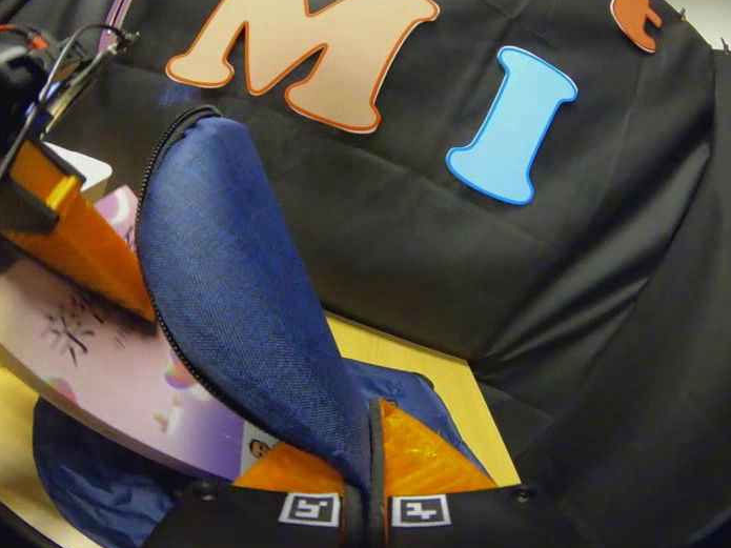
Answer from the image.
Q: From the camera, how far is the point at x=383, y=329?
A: about 64 cm
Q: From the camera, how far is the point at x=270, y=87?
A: about 45 cm
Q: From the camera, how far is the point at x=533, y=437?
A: about 73 cm
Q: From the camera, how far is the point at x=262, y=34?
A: about 39 cm
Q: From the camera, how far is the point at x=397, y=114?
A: about 47 cm
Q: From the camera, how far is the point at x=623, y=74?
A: about 42 cm
